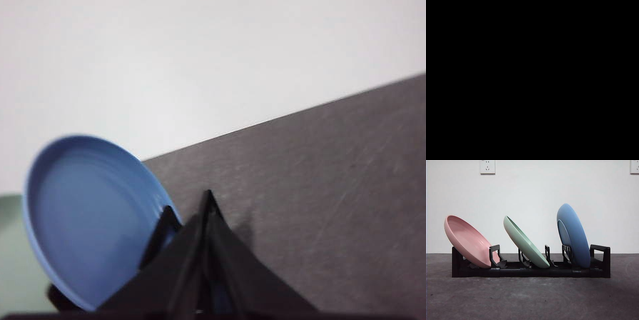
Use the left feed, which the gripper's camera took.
What is the projected distance from the fingertips to the blue plate @ (90, 216) along the approach direction? Roughly is fine.
180 mm
Is the gripper currently to the right of the blue plate @ (90, 216), so that it must move left?
yes
